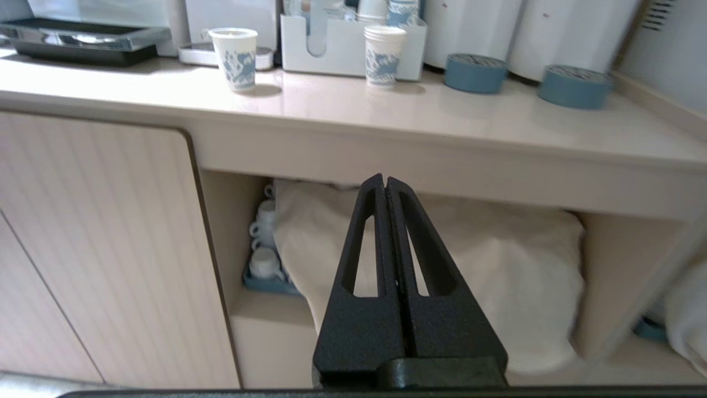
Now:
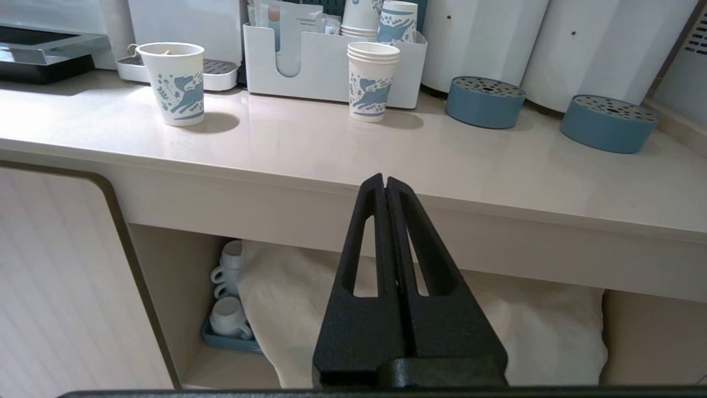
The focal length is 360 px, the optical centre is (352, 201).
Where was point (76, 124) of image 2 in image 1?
[161, 92]
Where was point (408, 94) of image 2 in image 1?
[413, 68]
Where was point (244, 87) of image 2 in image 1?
[279, 66]
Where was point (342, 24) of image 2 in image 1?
[358, 13]
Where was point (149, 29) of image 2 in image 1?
[202, 22]
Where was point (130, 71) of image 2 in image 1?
[189, 55]
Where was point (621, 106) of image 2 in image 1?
[584, 73]
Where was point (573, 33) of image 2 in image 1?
[545, 15]
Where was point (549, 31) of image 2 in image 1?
[527, 14]
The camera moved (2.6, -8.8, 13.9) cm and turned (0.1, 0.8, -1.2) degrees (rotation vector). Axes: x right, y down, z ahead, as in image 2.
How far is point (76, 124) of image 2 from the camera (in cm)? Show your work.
Match in image 1: (161, 92)
Lens distortion: small
Without the rotation = (161, 92) rotated by (-0.1, -0.8, 1.2) degrees = (157, 88)
Shift in x = 157 - 76 = 81 px
Pixels from centre = 157 - 352 = -195 px
Depth = (focal length × move right - pixels from centre × move ahead) / shift = (360 × 2.6 - (-195) × 13.9) / 81 = (936 - (-2710.5)) / 81 = 3646.5 / 81 = 45.0 cm
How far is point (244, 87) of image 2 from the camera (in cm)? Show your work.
Match in image 1: (279, 66)
Lens distortion: small
Without the rotation = (279, 66) rotated by (-0.1, -0.8, 1.2) degrees = (277, 65)
Shift in x = 277 - 244 = 33 px
Pixels from centre = 277 - 352 = -75 px
Depth = (focal length × move right - pixels from centre × move ahead) / shift = (360 × 2.6 - (-75) × 13.9) / 33 = (936 - (-1042.5)) / 33 = 1978.5 / 33 = 60.0 cm
